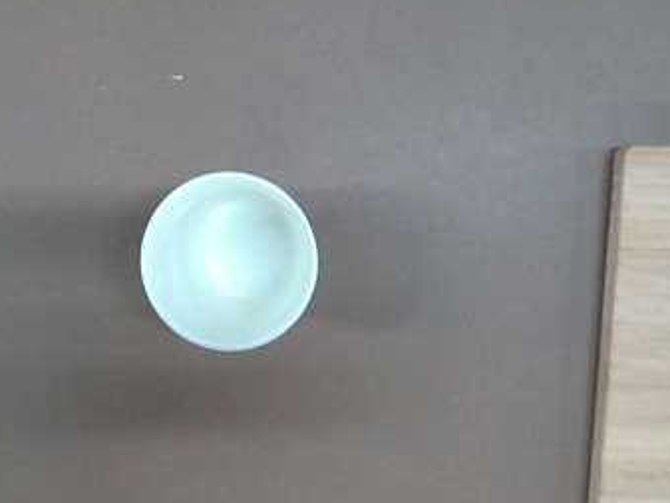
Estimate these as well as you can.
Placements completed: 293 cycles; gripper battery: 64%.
In this picture, how far from the camera is the spot at [193, 285]? In centimetres, please. Answer in JSON.
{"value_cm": 38.6}

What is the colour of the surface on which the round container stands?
The surface is greyish-brown.

How far away from the viewer does the spot at [297, 20] sit? In centimetres, please. Answer in JSON.
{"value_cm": 40.2}

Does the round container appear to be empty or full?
It appears empty.

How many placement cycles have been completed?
A total of 293 placement cycles have been completed.

How far is the wooden cutting board @ [659, 394] from me, looking through this camera? In centimetres, please. Answer in JSON.
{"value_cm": 40.3}

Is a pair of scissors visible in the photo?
No, there is no pair of scissors visible in the photo.

